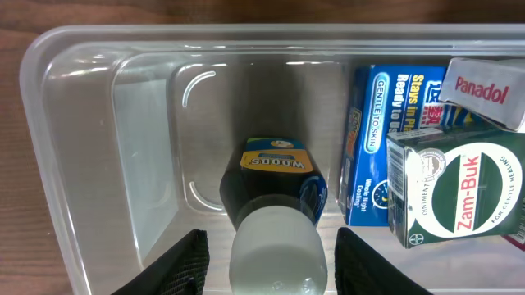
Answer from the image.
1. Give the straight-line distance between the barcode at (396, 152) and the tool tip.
9.1 cm
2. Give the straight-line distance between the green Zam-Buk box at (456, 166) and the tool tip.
10.5 cm
